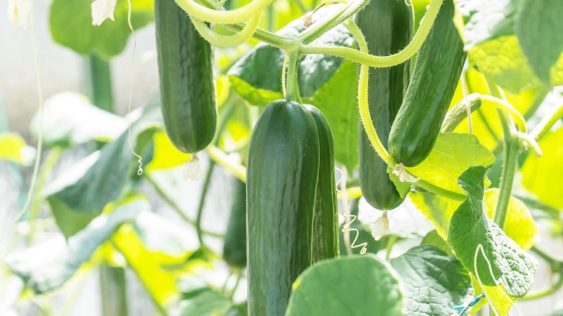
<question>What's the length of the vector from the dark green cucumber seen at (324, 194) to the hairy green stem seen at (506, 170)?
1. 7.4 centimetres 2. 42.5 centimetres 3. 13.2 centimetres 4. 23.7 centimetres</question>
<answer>3</answer>
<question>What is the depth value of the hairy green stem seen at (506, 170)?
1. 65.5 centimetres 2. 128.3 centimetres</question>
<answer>1</answer>
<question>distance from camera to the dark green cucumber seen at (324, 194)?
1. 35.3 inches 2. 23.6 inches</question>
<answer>2</answer>
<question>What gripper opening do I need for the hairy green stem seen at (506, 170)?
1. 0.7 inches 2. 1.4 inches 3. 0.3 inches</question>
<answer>3</answer>
